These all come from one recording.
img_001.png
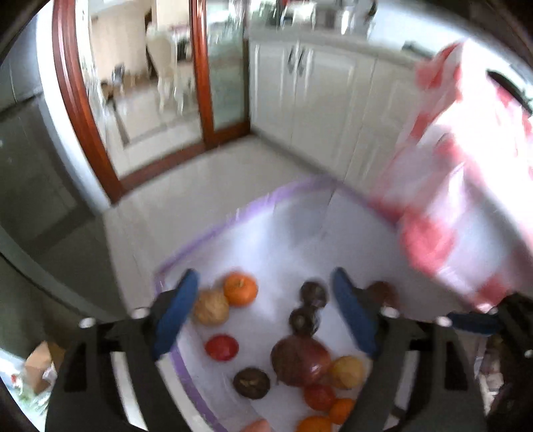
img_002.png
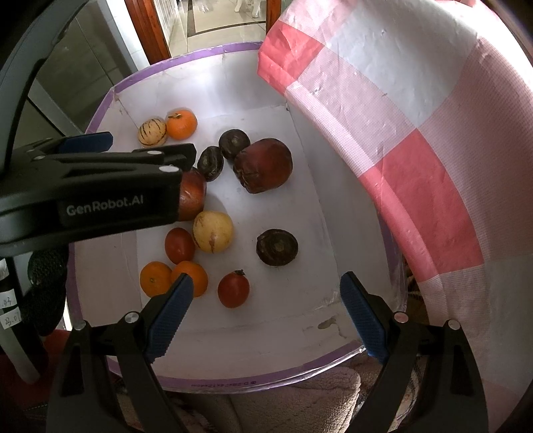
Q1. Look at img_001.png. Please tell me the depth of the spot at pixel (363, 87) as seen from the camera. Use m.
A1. About 0.603 metres.

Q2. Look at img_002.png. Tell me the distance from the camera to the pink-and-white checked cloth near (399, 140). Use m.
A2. About 0.061 metres.

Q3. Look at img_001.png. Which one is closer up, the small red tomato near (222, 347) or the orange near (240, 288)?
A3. The small red tomato.

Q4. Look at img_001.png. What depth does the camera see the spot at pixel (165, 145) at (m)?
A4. About 1.408 metres.

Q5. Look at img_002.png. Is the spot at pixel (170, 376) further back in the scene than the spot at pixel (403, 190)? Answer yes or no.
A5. Yes.

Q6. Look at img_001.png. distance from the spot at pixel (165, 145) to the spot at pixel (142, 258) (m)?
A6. About 0.999 metres.

